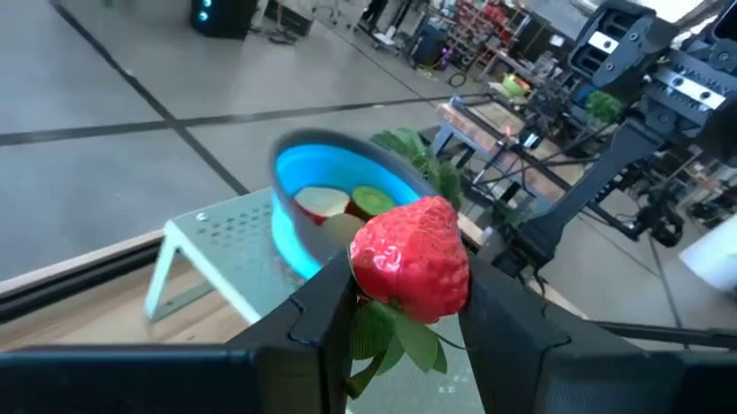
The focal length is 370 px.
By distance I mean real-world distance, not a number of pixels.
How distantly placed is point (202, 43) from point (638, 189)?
10.627 feet

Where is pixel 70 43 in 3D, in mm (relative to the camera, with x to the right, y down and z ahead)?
(-1771, -987, 2179)

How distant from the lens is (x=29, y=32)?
2056mm

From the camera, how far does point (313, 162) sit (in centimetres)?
39.8

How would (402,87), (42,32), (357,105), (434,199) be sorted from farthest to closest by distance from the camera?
(402,87) → (357,105) → (42,32) → (434,199)

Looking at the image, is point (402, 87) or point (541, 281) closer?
point (541, 281)

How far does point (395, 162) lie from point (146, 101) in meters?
2.225

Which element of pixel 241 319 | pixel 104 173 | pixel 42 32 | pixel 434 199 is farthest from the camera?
pixel 42 32

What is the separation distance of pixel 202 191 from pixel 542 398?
1943 mm

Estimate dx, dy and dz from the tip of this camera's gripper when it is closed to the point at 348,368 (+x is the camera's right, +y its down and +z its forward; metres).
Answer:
(-0.016, 0.019, -0.019)

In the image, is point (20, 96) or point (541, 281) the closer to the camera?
point (541, 281)

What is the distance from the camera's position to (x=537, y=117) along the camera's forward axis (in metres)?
1.640

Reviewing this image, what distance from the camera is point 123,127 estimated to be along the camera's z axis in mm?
1875

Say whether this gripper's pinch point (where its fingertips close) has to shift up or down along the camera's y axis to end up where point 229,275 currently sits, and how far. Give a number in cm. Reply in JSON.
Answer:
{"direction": "down", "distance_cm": 3.4}

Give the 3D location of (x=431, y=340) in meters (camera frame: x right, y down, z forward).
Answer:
(0.016, 0.035, 0.098)

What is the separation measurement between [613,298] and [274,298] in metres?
3.540

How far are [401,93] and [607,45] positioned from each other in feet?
15.424

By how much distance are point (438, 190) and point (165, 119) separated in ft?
6.849

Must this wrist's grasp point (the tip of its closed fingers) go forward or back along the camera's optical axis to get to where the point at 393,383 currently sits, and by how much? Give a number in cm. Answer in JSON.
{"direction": "forward", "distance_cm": 25.1}

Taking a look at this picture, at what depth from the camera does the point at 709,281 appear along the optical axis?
4.467 meters

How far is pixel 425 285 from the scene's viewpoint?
0.086 m

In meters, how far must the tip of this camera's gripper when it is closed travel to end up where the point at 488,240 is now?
0.812

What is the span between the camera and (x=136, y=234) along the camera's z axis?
1.450 meters

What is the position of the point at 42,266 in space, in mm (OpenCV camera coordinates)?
(-1060, 182, 1190)

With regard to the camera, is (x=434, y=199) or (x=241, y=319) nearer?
(x=434, y=199)

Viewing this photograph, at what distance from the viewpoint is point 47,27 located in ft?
7.152

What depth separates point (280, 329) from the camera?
63 millimetres
